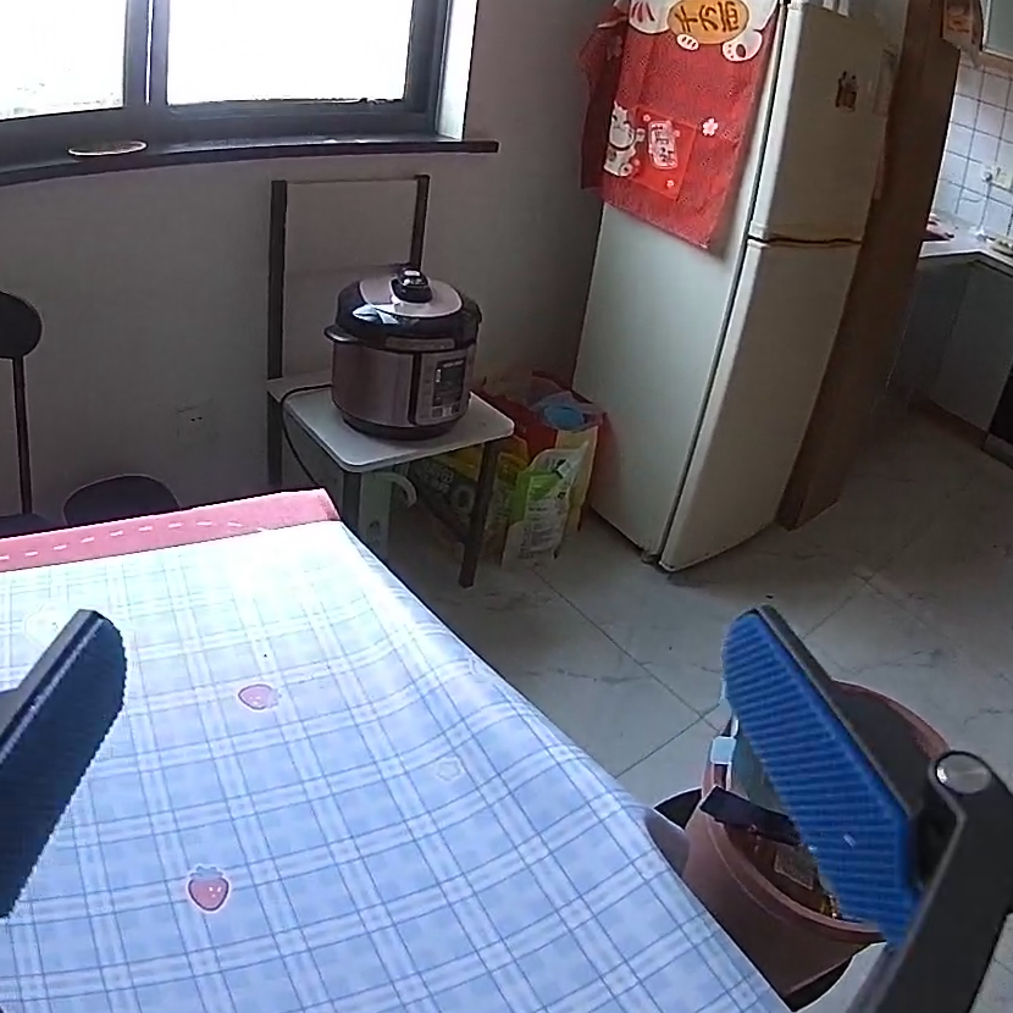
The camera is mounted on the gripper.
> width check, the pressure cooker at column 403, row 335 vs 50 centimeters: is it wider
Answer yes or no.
no
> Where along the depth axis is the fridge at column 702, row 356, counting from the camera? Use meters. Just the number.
1.575
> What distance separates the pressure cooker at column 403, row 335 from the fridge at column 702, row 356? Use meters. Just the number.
0.698
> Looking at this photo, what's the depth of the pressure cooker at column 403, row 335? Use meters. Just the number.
1.307
